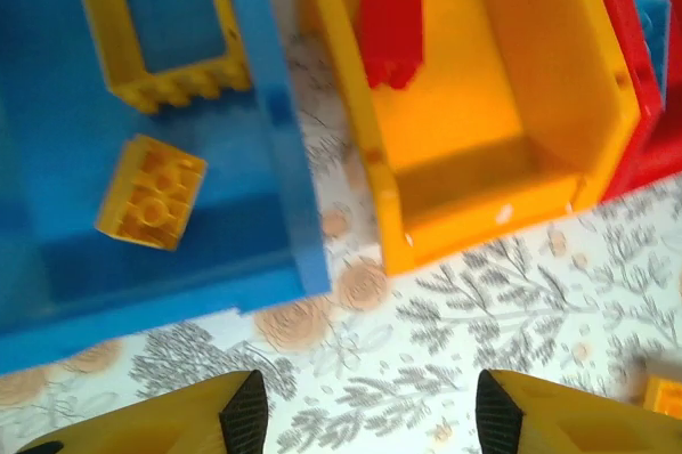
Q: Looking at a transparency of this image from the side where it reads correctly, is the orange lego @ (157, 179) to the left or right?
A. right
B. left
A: B
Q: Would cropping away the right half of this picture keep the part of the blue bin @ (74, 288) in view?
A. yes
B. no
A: A
